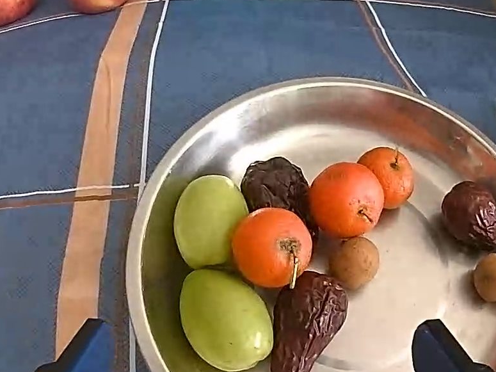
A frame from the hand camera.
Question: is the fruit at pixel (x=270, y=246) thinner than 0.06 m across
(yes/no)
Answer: yes

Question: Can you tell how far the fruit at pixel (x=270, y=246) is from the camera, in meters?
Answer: 0.164

